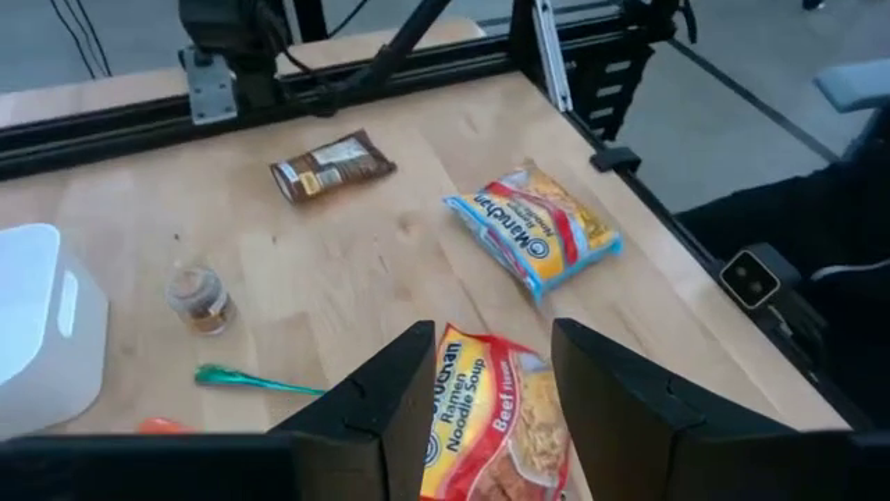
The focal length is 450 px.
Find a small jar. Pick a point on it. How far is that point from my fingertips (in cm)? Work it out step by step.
Where the fingertips would meet: pixel (490, 334), depth ≈ 11.0 cm
Small jar: pixel (199, 299), depth ≈ 35.1 cm
Forward = object depth - fingertip depth = 35.1 - 11.0 = 24.1 cm
Right of the fingertips ≈ -20.5 cm
Down from the fingertips ≈ 1.6 cm
Distance = sqrt(forward^2 + right^2 + down^2) = sqrt(24.1^2 + (-20.5)^2 + 1.6^2) = 31.7 cm
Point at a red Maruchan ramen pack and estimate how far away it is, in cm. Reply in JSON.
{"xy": [498, 446], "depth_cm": 29.5}
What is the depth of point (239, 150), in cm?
52.9
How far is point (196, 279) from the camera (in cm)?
35.4
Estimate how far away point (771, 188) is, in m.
0.84
